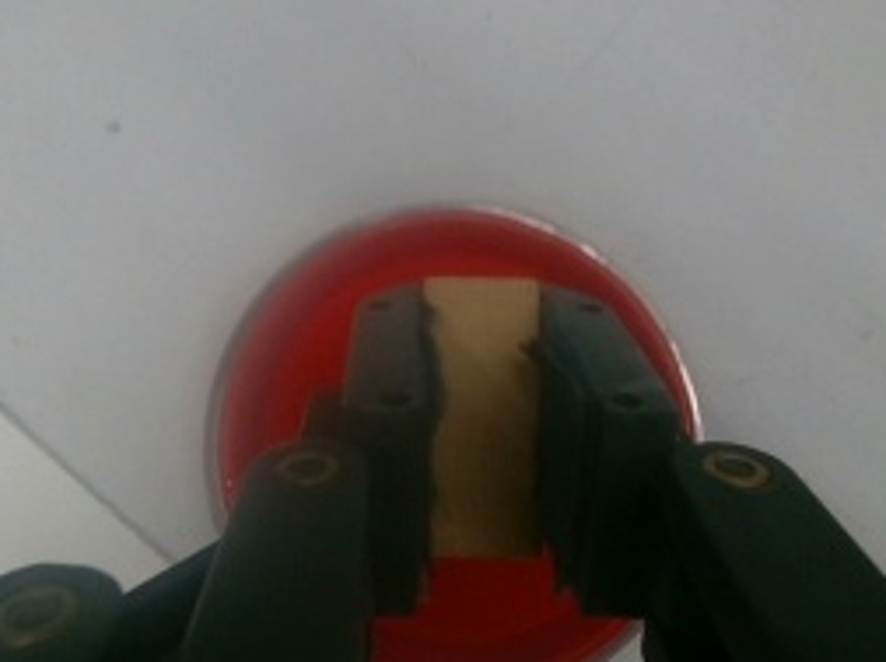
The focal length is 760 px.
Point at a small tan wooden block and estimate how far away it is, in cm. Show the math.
Location: (485, 309)
Edge pixels: (481, 278), (481, 555)
Size in pixels = 555 - 278 = 277 px
True size: about 3.4 cm
Distance from the camera = focal length * true size / size in pixels = 760 * 3.4 / 277 = 9.3 cm
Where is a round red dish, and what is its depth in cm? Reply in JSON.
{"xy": [495, 635], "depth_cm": 11.5}
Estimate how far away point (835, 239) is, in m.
0.15
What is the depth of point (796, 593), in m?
0.06
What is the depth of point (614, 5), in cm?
15.7
